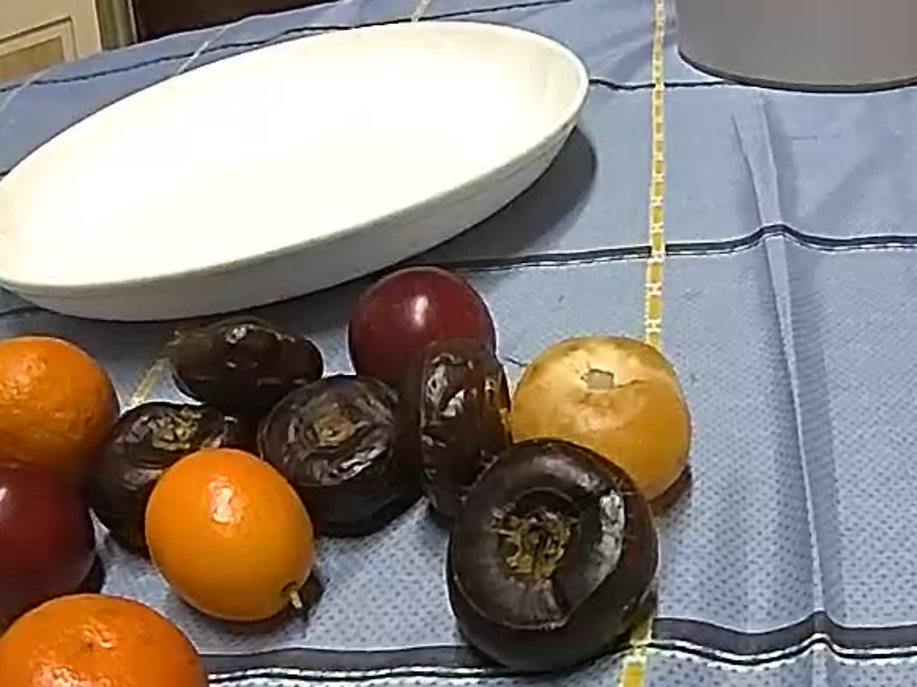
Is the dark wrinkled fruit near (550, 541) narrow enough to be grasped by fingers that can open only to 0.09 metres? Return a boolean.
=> true
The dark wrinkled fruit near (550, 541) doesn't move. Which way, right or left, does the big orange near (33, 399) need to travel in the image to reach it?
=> right
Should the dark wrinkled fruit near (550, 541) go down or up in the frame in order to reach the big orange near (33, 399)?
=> up
